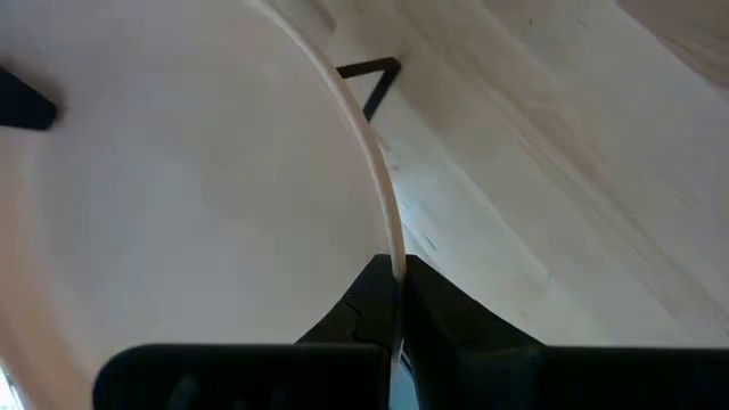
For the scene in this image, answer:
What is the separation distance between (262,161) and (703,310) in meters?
0.248

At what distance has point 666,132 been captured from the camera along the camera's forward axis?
18.9 cm

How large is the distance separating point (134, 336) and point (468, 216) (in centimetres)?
23.4

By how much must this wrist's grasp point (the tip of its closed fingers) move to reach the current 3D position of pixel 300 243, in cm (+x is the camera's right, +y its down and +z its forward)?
(-3.2, -0.7, 1.2)

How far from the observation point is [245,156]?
0.122 meters

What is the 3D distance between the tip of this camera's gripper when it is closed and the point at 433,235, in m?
0.225

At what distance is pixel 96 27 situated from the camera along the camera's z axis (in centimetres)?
12.6

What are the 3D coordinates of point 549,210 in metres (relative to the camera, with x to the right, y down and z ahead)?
(0.123, 0.001, 0.247)

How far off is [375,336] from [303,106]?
0.225 ft

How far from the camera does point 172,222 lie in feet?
0.472

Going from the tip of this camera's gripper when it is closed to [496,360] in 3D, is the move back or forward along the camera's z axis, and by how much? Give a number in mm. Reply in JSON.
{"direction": "back", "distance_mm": 62}

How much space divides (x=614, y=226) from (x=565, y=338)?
0.099m

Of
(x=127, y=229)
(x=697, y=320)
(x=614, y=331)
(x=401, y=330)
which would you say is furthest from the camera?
(x=614, y=331)

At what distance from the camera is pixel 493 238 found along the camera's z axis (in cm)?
28.6

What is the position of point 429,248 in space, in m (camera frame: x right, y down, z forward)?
(0.058, 0.037, 0.338)

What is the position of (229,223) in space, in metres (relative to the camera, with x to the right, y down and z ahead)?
(-0.050, 0.006, 0.134)

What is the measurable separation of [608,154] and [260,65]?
200 millimetres

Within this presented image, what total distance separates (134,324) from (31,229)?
0.195 ft

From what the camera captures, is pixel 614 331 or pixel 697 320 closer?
pixel 697 320

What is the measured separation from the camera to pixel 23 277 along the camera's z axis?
6.13 inches

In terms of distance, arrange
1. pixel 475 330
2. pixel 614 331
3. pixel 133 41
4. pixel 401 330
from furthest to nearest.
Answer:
pixel 614 331, pixel 133 41, pixel 401 330, pixel 475 330

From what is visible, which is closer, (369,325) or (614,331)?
(369,325)

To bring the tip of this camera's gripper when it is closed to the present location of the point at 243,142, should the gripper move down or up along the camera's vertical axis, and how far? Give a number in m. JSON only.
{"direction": "up", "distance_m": 0.040}

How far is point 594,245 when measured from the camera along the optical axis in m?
0.234

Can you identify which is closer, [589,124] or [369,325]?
[369,325]

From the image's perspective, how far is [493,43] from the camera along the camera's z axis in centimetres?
23.6

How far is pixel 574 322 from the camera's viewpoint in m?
0.261
